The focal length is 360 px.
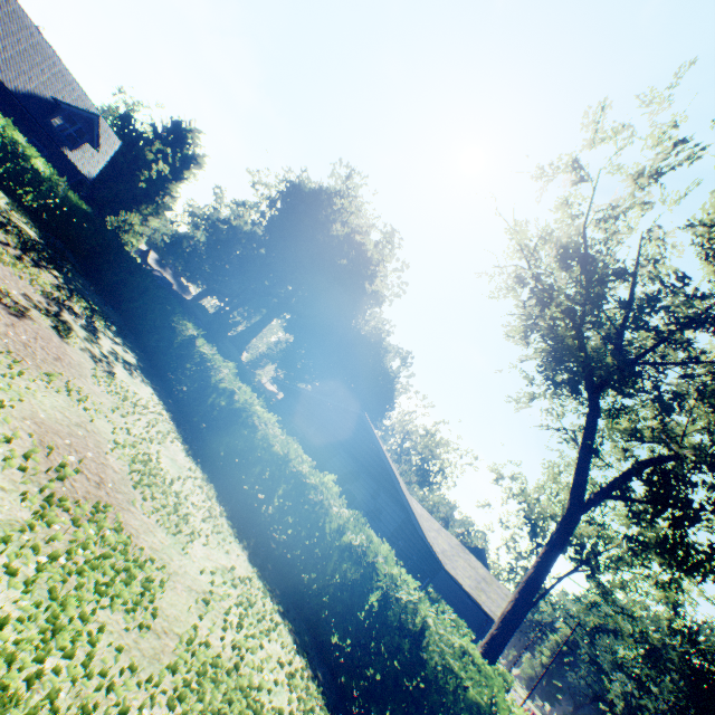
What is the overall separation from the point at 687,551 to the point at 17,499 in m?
19.5

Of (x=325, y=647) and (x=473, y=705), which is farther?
(x=325, y=647)

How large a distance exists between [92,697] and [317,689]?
188 inches

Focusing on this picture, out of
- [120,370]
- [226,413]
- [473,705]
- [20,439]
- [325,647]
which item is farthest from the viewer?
[226,413]

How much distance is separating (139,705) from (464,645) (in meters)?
6.78

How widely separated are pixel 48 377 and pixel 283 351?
57601 mm

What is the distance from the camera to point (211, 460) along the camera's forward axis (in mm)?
11641

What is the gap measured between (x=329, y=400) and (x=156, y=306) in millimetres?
10012

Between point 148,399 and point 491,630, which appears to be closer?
point 148,399

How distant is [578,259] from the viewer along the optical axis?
1809cm

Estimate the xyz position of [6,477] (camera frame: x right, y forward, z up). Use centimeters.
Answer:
(-407, 414, -139)

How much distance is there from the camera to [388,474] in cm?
1752

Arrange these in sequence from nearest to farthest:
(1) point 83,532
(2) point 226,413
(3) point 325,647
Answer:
(1) point 83,532
(3) point 325,647
(2) point 226,413

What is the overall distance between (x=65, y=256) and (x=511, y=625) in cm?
2483

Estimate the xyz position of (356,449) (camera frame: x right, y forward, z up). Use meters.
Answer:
(-0.03, 18.70, -4.82)

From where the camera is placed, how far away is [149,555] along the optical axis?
5234 millimetres

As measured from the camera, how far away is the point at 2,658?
8.84 ft

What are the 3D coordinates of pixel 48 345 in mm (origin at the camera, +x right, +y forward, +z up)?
(-6946, 8039, 264)

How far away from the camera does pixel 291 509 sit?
980 centimetres

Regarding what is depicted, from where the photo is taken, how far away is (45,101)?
2483 cm

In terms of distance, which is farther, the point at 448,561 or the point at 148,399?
the point at 448,561

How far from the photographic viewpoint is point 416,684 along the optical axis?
7324 mm

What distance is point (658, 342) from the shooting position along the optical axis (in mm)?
13586
